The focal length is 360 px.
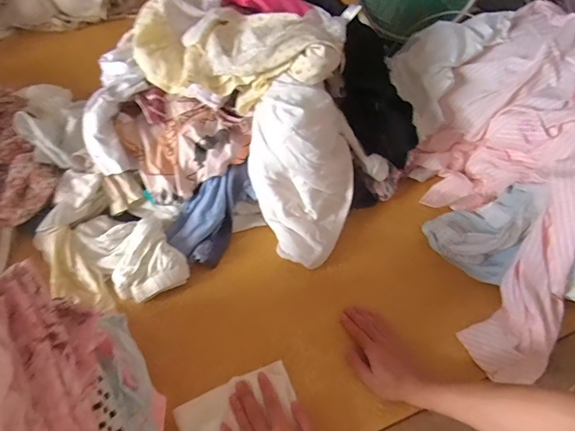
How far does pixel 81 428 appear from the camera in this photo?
29.8cm

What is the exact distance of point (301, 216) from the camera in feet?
2.137

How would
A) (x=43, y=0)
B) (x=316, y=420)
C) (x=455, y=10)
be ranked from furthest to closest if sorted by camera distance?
(x=43, y=0)
(x=455, y=10)
(x=316, y=420)

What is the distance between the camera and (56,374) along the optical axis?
1.006 feet

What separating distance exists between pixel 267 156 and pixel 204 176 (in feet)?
0.405

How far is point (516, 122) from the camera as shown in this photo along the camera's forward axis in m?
0.648

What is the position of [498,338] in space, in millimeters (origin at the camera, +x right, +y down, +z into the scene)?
(324, 190, 552)

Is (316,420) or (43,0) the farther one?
(43,0)

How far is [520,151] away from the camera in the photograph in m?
0.669

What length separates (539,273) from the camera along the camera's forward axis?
1.795 ft

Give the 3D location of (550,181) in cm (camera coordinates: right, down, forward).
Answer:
(40.3, -5.2, 55.9)

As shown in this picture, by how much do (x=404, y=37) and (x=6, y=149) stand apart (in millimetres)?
888

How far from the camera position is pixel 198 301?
58.7 centimetres

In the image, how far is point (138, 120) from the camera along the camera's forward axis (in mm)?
626

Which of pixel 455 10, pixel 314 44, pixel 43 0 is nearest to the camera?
pixel 314 44

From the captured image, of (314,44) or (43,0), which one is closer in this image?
(314,44)

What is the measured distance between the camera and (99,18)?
1069mm

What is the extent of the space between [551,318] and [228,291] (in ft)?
1.633

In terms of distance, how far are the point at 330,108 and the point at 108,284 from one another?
459 mm

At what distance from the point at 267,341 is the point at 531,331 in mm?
405

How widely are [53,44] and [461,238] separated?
1.182 meters

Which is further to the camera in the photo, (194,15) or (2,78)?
(2,78)

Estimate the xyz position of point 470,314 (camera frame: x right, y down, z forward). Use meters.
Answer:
(0.297, 0.160, 0.584)
